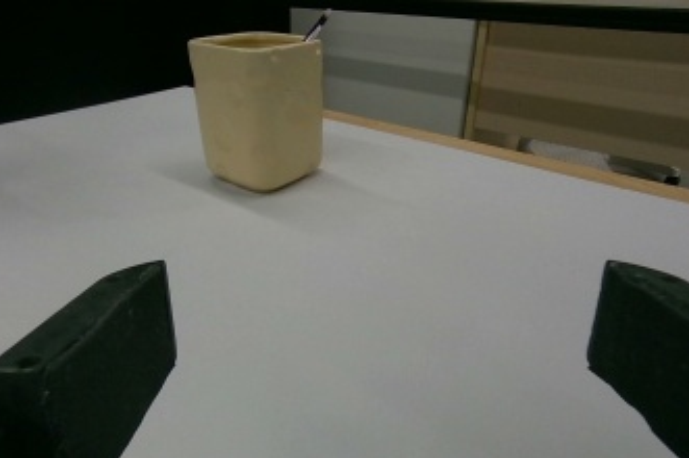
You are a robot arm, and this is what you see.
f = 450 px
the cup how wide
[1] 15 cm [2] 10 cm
2
